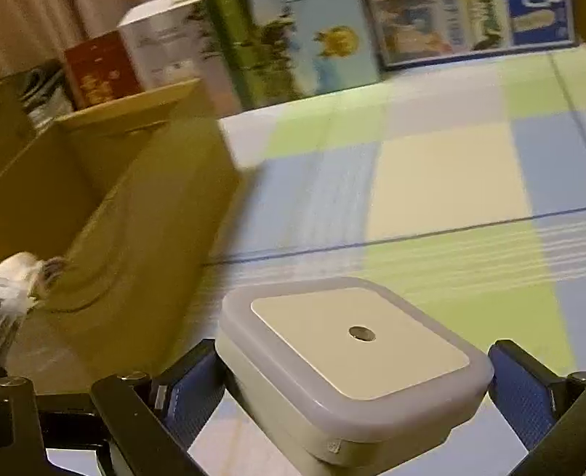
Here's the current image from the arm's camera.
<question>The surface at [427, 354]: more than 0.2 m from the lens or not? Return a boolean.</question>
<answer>False</answer>
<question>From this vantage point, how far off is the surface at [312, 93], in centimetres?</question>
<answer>74.7 cm.</answer>
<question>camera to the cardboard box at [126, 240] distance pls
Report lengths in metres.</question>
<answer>0.400 m.</answer>
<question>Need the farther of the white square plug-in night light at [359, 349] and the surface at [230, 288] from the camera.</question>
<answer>The surface at [230, 288].</answer>
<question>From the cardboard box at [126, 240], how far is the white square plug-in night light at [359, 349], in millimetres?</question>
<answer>318 mm.</answer>
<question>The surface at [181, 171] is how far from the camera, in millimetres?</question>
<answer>493 mm.</answer>
